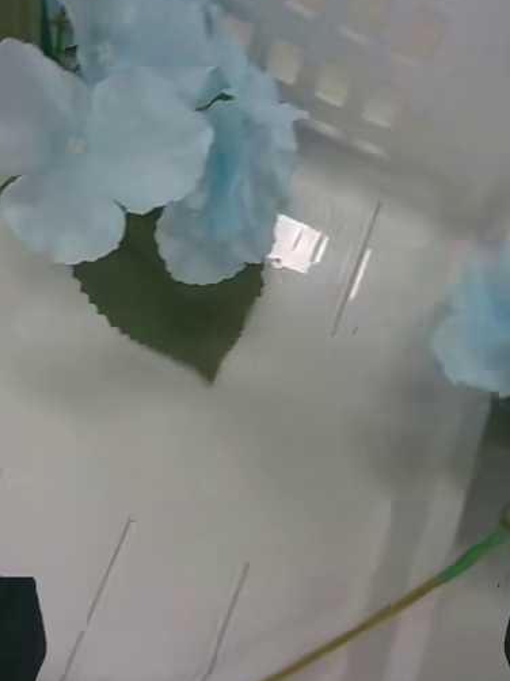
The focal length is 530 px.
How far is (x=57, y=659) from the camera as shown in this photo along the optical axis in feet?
0.683

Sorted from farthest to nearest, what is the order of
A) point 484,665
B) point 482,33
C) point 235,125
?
1. point 484,665
2. point 482,33
3. point 235,125

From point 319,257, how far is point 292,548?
5.19 inches

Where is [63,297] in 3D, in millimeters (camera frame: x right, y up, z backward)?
(-83, 19, -233)

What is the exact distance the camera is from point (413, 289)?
25.7cm

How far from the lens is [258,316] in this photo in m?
0.243

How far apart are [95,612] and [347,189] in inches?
8.57

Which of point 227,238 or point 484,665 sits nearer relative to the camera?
point 227,238

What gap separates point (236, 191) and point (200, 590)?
15.8 centimetres

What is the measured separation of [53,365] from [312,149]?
15.9 cm

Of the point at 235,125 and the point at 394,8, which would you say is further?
the point at 394,8

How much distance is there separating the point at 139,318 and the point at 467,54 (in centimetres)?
17.3

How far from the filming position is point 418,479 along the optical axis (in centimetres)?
23.2

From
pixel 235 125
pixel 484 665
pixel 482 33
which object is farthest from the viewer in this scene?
pixel 484 665

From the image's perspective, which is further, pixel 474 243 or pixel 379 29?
pixel 474 243

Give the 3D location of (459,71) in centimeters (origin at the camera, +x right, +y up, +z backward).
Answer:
(8.5, 11.3, -21.4)

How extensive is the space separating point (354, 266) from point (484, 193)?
0.080m

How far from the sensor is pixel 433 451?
9.18 inches

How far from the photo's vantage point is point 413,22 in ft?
0.663

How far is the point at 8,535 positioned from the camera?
0.214 metres

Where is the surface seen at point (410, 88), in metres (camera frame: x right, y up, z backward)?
(0.069, 0.112, -0.230)

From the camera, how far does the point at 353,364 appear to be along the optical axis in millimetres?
246

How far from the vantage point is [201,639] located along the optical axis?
216 mm
